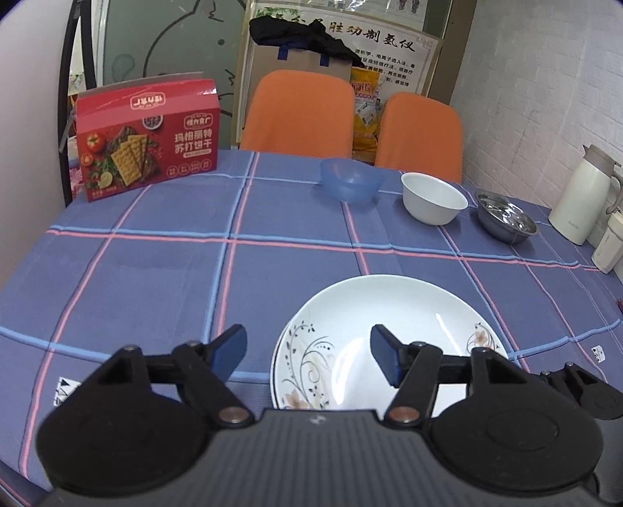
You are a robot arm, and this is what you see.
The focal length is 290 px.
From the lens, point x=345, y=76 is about 103.2 centimeters away.
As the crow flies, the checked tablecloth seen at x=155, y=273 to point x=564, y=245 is 77.6 centimeters.
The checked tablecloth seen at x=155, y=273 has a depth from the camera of 25.3 centimeters.
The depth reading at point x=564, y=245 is 50.5 centimeters.
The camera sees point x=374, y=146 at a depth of 126.8 centimeters.
